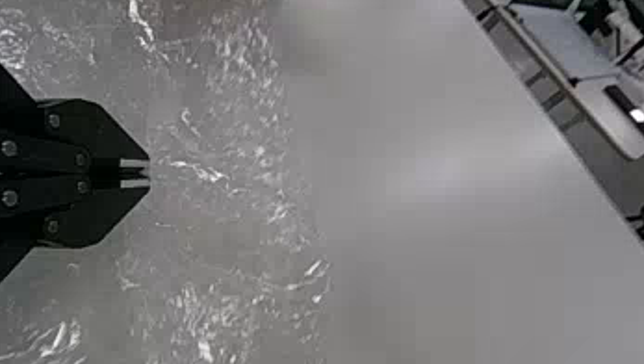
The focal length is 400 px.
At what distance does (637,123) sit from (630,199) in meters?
2.170

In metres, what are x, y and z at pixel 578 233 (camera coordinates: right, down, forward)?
(0.241, 0.048, 0.385)

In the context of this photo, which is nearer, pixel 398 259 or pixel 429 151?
pixel 398 259

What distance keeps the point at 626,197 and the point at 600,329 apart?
2.949 m

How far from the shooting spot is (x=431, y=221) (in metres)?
0.304

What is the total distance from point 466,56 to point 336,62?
0.646 ft

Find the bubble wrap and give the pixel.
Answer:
(218, 257)

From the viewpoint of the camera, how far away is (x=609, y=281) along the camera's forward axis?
1.211ft

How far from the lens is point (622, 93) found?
1028mm

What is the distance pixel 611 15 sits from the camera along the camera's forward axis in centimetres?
109.6

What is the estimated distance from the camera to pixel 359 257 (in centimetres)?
25.9

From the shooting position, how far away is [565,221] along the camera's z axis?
15.13 inches

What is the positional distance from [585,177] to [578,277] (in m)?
0.147

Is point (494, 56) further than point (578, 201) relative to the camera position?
Yes

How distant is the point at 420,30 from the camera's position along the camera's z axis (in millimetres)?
444

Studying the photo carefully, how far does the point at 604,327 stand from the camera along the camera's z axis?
13.10 inches

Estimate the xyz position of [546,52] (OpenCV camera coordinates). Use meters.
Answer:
(0.523, -0.302, 0.941)

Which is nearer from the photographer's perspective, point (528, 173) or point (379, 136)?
point (379, 136)
